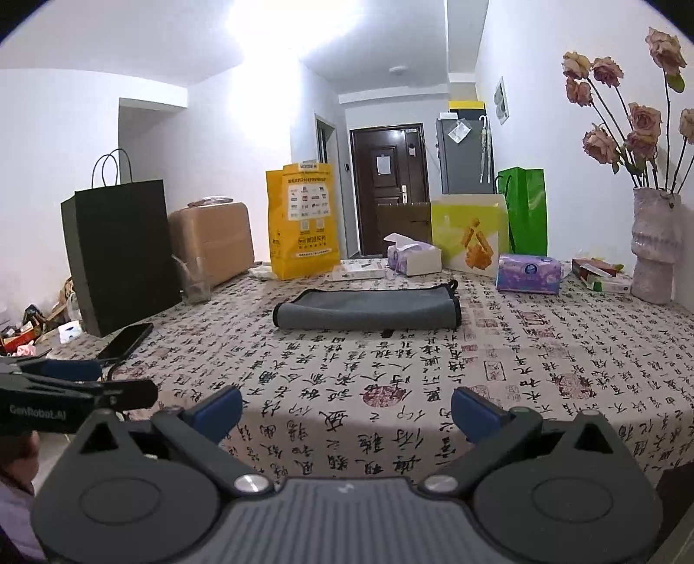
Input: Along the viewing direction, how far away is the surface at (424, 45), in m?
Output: 2.555 m.
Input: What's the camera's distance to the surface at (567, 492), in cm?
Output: 4.4 cm.
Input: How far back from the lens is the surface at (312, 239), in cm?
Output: 84.2 cm.
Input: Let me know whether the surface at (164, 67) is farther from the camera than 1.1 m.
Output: Yes.
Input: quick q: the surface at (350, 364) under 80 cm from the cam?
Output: Yes.
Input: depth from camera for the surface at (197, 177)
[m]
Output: 3.155 m.
